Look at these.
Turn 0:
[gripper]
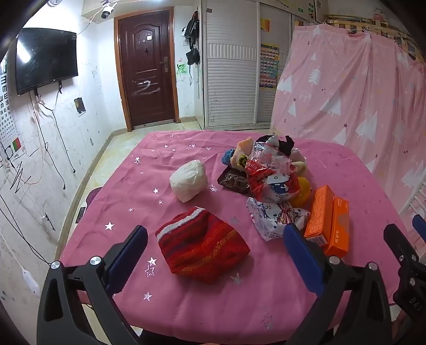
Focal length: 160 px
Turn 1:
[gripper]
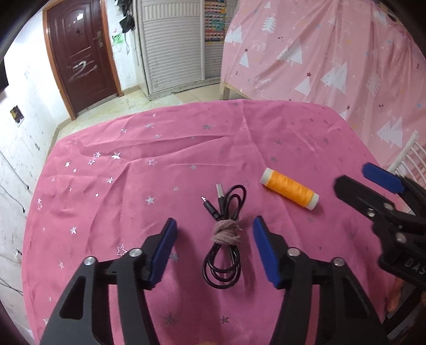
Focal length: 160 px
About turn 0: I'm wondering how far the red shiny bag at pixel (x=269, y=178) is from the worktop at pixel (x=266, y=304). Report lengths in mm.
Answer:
Looks like 131mm.
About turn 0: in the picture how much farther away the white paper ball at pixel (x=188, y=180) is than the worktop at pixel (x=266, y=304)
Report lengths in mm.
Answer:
It's 85mm deeper.
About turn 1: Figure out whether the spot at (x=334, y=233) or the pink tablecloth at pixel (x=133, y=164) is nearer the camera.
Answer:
That's the spot at (x=334, y=233).
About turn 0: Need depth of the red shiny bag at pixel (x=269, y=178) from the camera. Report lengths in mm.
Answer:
Depth: 172mm.
